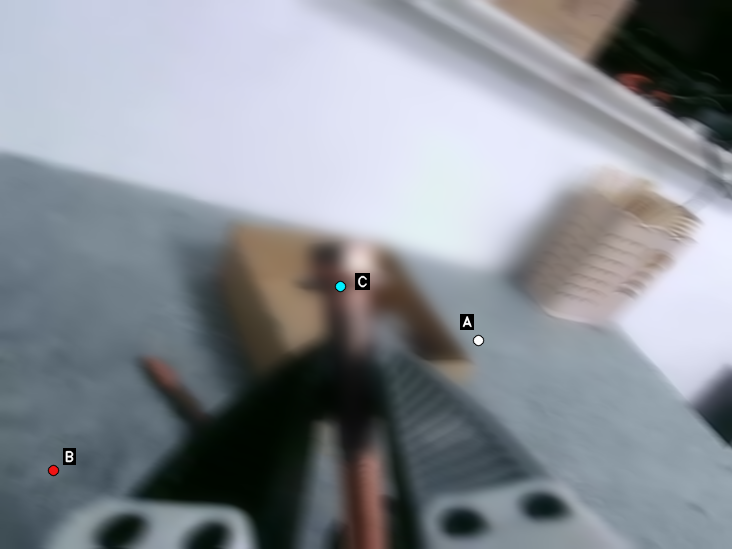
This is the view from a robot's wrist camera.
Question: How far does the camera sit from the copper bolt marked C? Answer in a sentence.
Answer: That's 0.112m.

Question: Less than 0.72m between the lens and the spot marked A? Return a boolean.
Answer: true

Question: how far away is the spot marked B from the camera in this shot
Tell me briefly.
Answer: Approximately 0.233m.

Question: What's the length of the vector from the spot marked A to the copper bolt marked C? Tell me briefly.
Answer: roughly 0.426m

